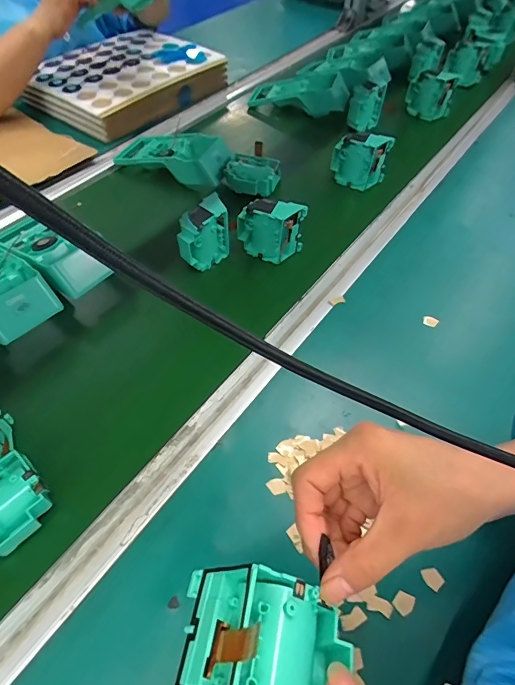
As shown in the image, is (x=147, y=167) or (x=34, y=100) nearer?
(x=147, y=167)

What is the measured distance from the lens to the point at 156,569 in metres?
0.353

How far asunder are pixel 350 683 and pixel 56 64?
101.1 centimetres

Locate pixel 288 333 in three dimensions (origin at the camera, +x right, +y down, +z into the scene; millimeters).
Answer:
(38, -10, 508)

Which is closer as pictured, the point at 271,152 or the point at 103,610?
the point at 103,610

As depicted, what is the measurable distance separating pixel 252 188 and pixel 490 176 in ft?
1.748

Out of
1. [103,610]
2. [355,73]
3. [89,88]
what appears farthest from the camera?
[355,73]

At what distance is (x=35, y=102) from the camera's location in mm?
786

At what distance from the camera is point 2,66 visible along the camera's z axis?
2.327 feet

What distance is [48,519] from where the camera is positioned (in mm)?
380

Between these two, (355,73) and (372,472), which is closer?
(372,472)

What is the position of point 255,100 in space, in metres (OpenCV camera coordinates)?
(-0.005, -0.468, 0.828)

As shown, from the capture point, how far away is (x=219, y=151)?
25.78 inches

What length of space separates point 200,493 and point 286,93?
78.9 cm

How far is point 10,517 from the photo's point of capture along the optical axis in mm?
339

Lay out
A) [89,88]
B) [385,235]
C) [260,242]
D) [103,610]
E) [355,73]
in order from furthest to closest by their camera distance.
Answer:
[355,73] > [89,88] > [385,235] > [260,242] > [103,610]

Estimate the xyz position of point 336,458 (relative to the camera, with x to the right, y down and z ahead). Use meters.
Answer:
(0.043, 0.063, 0.227)

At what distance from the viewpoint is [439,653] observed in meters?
0.317

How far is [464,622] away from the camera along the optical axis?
32.4 cm

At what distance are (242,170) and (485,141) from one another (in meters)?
0.491

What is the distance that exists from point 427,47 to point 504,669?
1.077m

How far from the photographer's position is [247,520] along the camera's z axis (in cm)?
37.8

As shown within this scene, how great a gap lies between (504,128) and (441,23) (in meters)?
0.445
